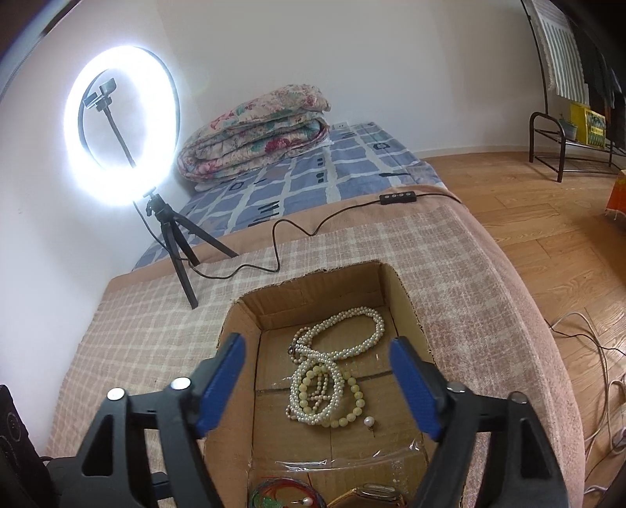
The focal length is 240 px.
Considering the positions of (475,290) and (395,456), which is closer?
(395,456)

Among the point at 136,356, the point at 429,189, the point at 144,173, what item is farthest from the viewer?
the point at 429,189

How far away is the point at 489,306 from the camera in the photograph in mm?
207

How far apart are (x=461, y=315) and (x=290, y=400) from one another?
19.1cm

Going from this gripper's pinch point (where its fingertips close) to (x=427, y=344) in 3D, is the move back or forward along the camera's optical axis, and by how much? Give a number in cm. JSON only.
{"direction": "forward", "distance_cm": 2.2}

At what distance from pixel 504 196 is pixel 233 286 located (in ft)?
3.941

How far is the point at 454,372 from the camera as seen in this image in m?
0.179

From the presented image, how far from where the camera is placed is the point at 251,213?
634 mm

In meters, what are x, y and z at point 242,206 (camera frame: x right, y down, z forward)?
(-0.223, -0.201, 0.696)

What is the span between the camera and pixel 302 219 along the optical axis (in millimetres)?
473

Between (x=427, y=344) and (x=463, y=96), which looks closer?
(x=427, y=344)

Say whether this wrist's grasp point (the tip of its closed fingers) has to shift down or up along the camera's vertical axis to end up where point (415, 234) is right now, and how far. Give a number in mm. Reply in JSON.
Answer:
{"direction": "up", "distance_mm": 93}

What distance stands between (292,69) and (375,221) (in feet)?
4.217

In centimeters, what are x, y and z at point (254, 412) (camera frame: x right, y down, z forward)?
(-6.2, 14.2, 21.0)

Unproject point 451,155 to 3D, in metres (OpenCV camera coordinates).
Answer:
(0.919, -0.788, 1.300)

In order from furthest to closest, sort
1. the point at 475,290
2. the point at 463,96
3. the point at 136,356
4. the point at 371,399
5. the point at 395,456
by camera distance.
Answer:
the point at 463,96, the point at 136,356, the point at 475,290, the point at 371,399, the point at 395,456

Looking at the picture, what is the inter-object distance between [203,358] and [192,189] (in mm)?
1128

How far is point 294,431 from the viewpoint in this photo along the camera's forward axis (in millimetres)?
186

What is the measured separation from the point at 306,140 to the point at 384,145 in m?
0.343

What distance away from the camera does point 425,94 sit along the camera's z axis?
1.065 meters

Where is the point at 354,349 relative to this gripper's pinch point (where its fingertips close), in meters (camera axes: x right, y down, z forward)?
(0.037, 0.038, 0.092)

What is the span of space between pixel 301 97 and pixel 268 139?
248 millimetres

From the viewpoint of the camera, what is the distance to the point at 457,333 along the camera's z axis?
20.5cm

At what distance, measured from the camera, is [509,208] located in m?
0.779

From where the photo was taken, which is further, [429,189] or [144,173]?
[429,189]

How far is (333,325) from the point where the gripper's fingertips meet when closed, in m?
0.133

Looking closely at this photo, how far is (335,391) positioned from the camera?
0.635 feet
